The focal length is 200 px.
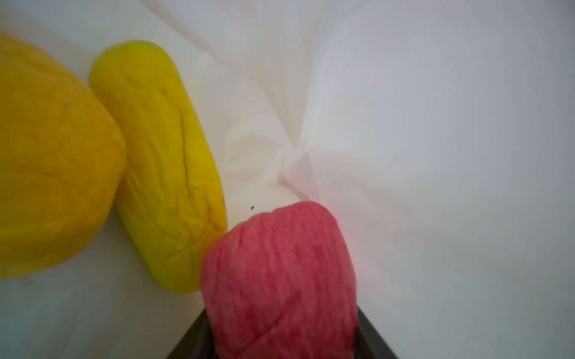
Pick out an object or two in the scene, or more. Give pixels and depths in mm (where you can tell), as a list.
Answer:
- yellow fruit (162,167): 95 mm
- pink-red fruit (280,273)

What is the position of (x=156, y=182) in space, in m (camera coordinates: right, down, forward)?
(-0.059, -0.003, 0.095)

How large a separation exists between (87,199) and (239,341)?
6.9 cm

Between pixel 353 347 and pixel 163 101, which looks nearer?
pixel 353 347

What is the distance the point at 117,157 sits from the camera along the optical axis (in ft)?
0.264

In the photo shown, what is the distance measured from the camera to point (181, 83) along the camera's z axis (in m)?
0.109

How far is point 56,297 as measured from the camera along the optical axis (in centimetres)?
8.1

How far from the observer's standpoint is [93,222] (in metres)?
0.075

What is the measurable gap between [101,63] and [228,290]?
11.9 cm

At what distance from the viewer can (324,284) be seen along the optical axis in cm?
6.5

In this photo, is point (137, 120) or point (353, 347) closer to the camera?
point (353, 347)

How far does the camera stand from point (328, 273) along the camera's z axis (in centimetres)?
6.6

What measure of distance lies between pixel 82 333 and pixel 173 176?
71mm

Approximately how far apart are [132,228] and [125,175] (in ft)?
0.077

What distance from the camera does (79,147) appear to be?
68 mm

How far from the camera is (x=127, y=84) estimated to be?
0.094 meters

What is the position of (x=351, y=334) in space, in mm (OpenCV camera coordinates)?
(24, 47, 70)
